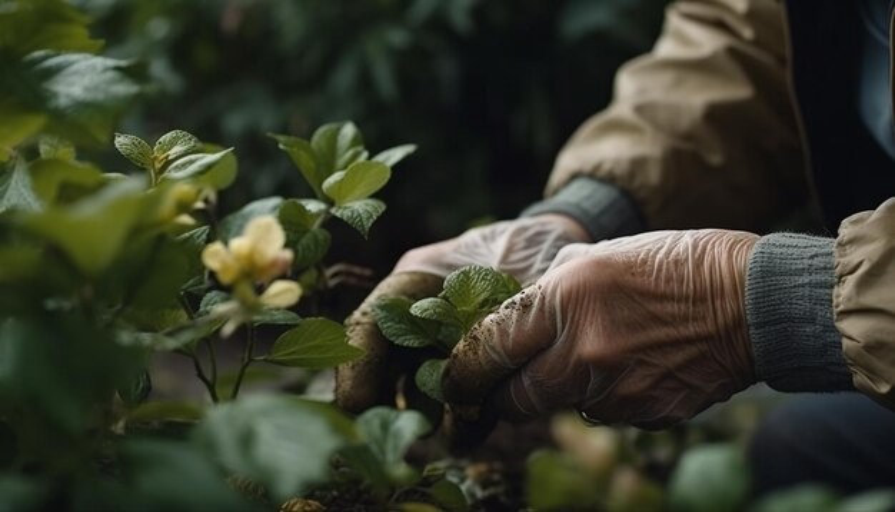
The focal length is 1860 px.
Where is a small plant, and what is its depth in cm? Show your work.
Location: (443, 318)
Edges: (403, 346), (501, 272)
Size in pixels = sqrt((501 - 403)^2 + (346 - 272)^2) = 123 px
Physical size ≈ 6.1 cm
Depth = focal length * physical size / size in pixels = 1860 * 6.1 / 123 = 92.2 cm
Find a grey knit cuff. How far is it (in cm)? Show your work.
Location: (795, 315)
Edges: (782, 233), (807, 391)
Size in pixels = sqrt((807 - 782)^2 + (391 - 233)^2) = 160 px
Physical size ≈ 8.2 cm
Depth = focal length * physical size / size in pixels = 1860 * 8.2 / 160 = 95.3 cm
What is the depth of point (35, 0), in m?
0.78
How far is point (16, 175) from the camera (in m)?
0.77
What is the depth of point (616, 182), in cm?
126.1
